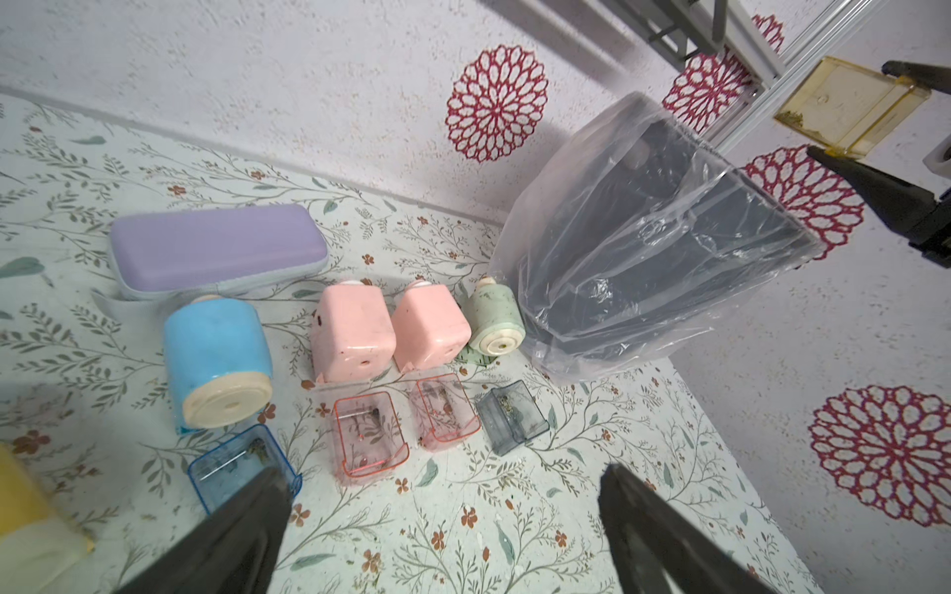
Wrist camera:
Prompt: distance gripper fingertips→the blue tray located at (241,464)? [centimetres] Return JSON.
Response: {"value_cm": 22.1}

